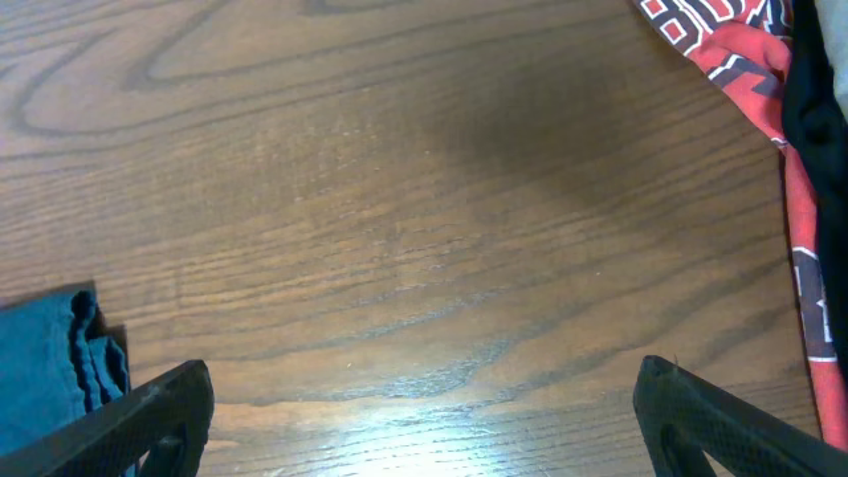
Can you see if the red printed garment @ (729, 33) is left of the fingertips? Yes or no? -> no
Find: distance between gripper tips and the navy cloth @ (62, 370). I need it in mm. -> approx. 297 millimetres
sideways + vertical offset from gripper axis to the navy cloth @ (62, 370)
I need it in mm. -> left: 232 millimetres / down: 122 millimetres
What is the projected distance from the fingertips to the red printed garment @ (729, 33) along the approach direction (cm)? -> approx. 14.7 centimetres
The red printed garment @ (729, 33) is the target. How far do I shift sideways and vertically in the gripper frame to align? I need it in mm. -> right: 142 millimetres / up: 75 millimetres
